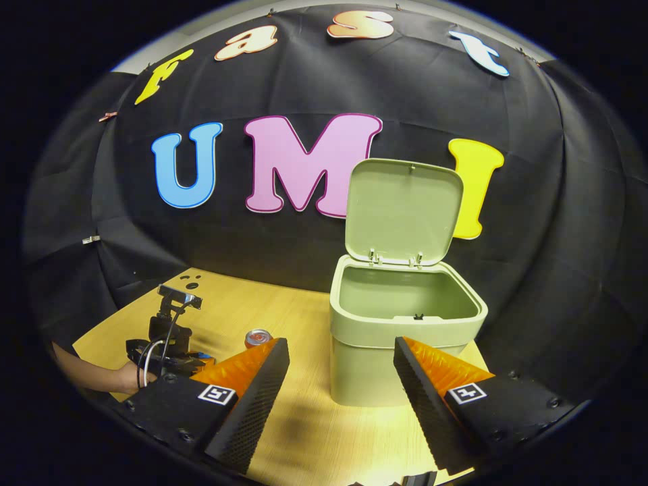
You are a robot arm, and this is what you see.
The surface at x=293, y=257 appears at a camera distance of 26.7 inches.
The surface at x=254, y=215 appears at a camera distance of 24.2 inches.
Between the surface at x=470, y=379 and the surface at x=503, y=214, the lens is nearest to the surface at x=470, y=379.
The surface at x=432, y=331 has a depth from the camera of 7.8 inches.
